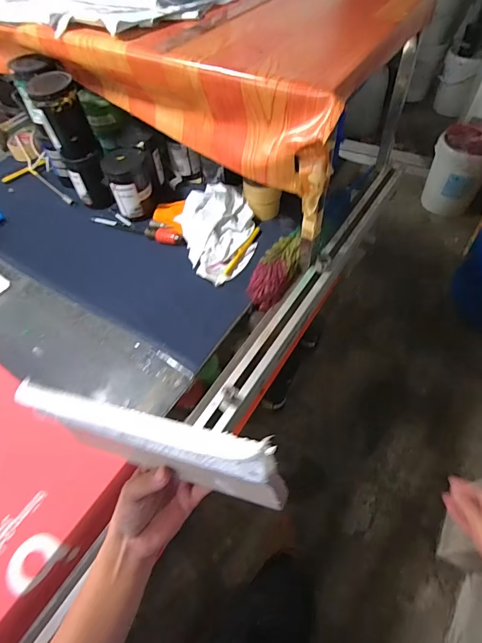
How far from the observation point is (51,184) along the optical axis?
3.862ft

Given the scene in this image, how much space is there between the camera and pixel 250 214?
1.005 metres

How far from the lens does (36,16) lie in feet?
2.620

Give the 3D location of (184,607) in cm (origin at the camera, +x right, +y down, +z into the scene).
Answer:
(-18.1, 90.9, 118.4)

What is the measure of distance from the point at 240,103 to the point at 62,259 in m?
0.609

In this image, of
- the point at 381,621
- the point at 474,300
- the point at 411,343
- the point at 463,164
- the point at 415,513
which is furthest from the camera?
the point at 463,164

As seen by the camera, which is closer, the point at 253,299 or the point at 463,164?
the point at 253,299

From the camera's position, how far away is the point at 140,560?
1.289 ft

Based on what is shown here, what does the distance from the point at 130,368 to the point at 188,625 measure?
3.040 ft

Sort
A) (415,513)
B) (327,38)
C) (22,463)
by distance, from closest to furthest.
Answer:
(327,38), (22,463), (415,513)

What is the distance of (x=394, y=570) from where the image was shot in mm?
1205

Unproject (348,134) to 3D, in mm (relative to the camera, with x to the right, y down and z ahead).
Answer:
(723, -1259, 2516)

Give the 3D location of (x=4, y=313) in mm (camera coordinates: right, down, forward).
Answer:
(-577, -21, 909)

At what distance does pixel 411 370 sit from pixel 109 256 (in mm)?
1301

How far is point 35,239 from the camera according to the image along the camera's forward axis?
1047mm

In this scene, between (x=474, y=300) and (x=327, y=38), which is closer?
(x=327, y=38)

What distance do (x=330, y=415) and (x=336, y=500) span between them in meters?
0.329

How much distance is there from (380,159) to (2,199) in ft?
3.771

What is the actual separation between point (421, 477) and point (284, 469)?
48.8cm

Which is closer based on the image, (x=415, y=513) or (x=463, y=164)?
(x=415, y=513)

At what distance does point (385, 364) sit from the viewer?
1.652 meters

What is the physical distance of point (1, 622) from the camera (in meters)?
0.568

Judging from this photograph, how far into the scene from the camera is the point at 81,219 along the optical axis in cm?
107.5
